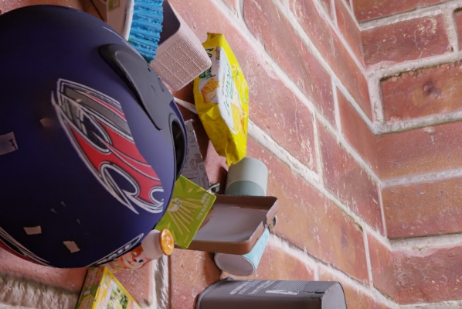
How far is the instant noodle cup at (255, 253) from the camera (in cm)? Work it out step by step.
Endpoints: (215, 264), (275, 219)
Physical size ≈ 14.2 cm
Apparent size = √((275 − 215)² + (264 − 219)²) = 75 px
Focal length ≈ 710 px
Depth = focal length × physical size / apparent size = 710 × 14.2 / 75 = 134.4 cm
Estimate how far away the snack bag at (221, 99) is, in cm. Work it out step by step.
Endpoints: (222, 34), (226, 164)
Physical size ≈ 25.8 cm
Apparent size = √((226 − 222)² + (164 − 34)²) = 130 px
Depth = focal length × physical size / apparent size = 710 × 25.8 / 130 = 140.9 cm
